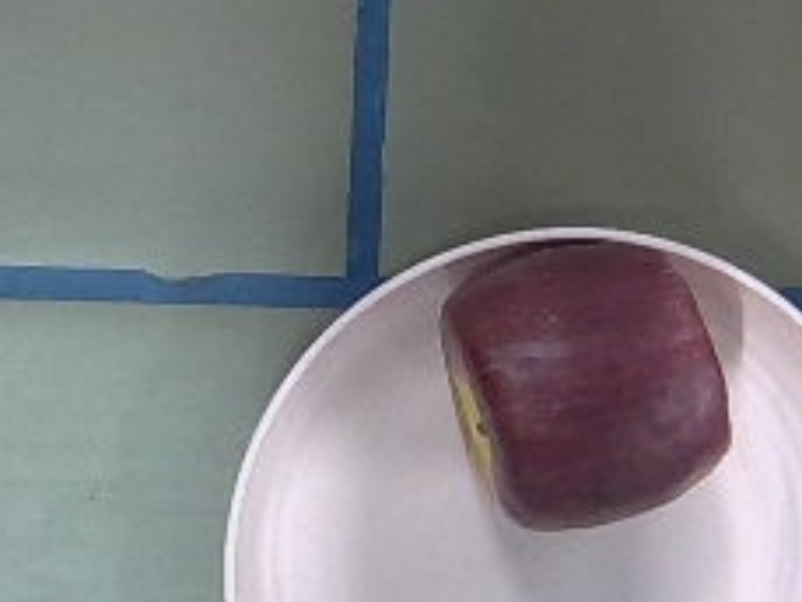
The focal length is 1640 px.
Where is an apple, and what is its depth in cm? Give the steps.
Position in the image: (579, 351)
Opposite edges: (553, 245), (621, 517)
Span in pixels = √((621 − 553)² + (517 − 245)²) = 280 px
Actual span ≈ 7.4 cm
Distance from the camera = focal length × actual span / span in pixels = 1640 × 7.4 / 280 = 43.3 cm
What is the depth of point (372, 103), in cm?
48.1
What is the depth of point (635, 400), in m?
0.42
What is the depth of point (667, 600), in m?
0.50
